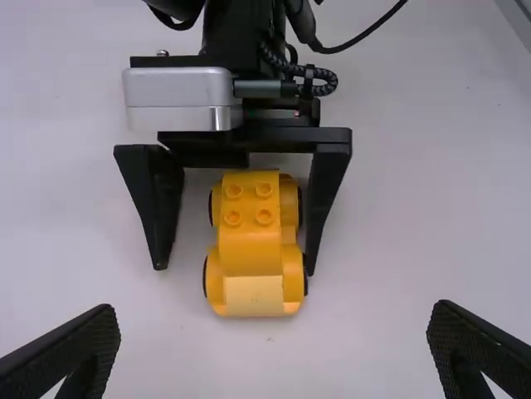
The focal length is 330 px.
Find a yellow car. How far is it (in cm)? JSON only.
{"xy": [251, 249], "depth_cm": 17.1}
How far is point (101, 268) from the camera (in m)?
0.218
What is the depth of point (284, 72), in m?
0.180
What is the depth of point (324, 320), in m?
0.199
